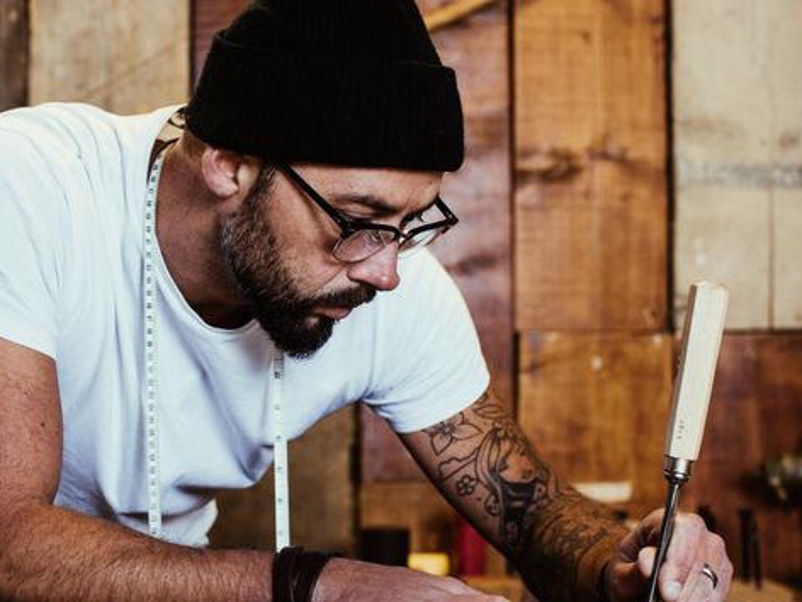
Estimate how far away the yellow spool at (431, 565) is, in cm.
305.7
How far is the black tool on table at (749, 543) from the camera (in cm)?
302.0
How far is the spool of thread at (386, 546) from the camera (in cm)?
293.6
